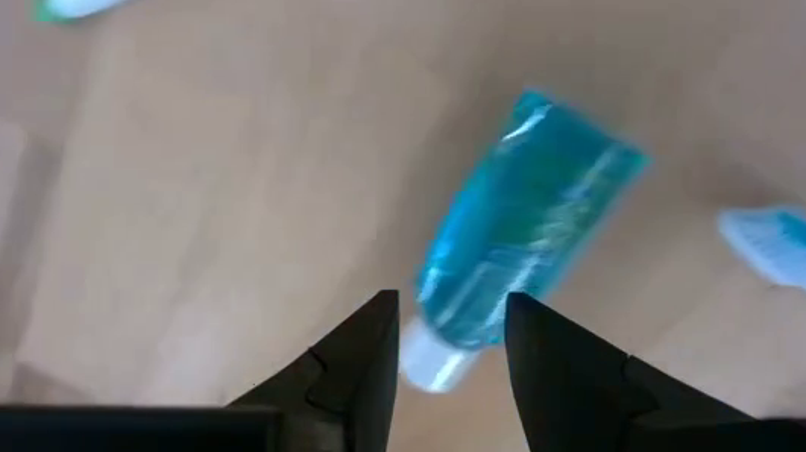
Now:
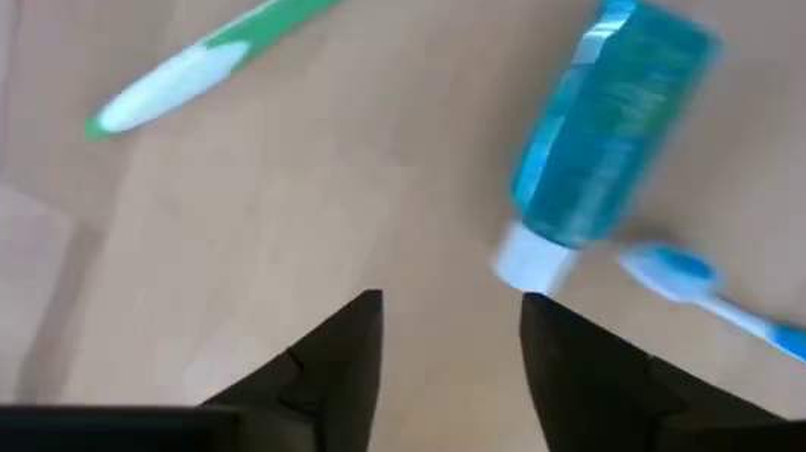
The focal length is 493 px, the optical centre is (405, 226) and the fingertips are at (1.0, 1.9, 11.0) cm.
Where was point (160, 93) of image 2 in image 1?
out of view
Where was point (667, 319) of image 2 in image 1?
[759, 303]
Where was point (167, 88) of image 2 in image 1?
out of view
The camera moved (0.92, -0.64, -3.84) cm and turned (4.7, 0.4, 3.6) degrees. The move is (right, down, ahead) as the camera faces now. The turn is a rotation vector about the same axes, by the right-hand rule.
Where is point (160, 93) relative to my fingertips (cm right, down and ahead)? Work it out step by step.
Match in image 1: out of view, so can't triangulate
Depth: about 16.0 cm
Right of the camera = (x - centre x) * depth / focal length = (160 - 405) * 16.0 / 493 = -8.0 cm
Down from the camera = (y - centre y) * depth / focal length = (93 - 226) * 16.0 / 493 = -4.3 cm
From the fingertips = (right, down, depth) - fingertips = (-8.0, -4.3, 16.0) - (1.0, 1.9, 11.0) = (-9.0, -6.2, 5.0) cm
Would closing now pinch that exact spot? no
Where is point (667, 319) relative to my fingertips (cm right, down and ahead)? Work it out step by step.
Match in image 1: (759, 303)
Lens distortion: small
Without the rotation = (759, 303) rotated by (-4.7, -0.4, -3.6) degrees = (764, 322)
Disparity in x = 764 - 667 = 97 px
Pixels from centre = 764 - 405 = 359 px
Depth = (focal length * move right - pixels from centre * move ahead) / disparity = (493 * 0.92 - 359 * (-3.84)) / 97 = (453.56 - (-1378.56)) / 97 = 1832.12 / 97 = 18.9 cm
Right of the camera = (x - centre x) * depth / focal length = (667 - 405) * 18.9 / 493 = 10.0 cm
Down from the camera = (y - centre y) * depth / focal length = (319 - 226) * 18.9 / 493 = 3.6 cm
From the fingertips = (right, down, depth) - fingertips = (10.0, 3.6, 18.9) - (1.0, 1.9, 11.0) = (9.0, 1.7, 7.9) cm
Would closing now pinch that exact spot? no
